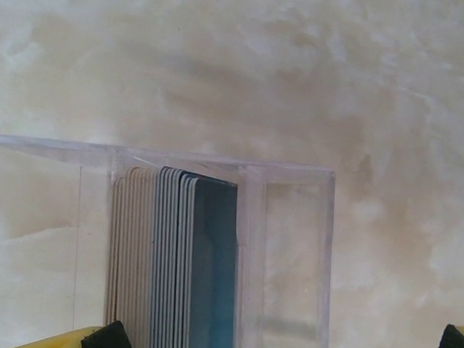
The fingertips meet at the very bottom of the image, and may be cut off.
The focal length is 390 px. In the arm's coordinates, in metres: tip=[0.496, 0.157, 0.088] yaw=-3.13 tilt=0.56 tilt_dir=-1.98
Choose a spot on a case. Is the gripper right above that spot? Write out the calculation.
Case: at (39, 192)
Where the gripper would land: (232, 292)
Error right in the image ~ -0.077 m
Error up in the image ~ 0.043 m
Image right, in the arm's axes = (cos(yaw), sin(yaw)) = (cos(-3.13), sin(-3.13)) = (-1.000, -0.012)
Image up, in the arm's axes = (-sin(yaw), cos(yaw)) = (0.012, -1.000)
Move = error right * image right + error up * image up = -0.077 * (-1.000, -0.012) + 0.043 * (0.012, -1.000) = (0.078, -0.042) m
Goal = tip + move = (0.496, 0.157) + (0.078, -0.042) = (0.574, 0.115) m
Distance to move = sqrt(0.078**2 + (-0.042)**2) = 0.089 m
Lined up (within 0.02 m)? 0.089 >= 0.02, so no
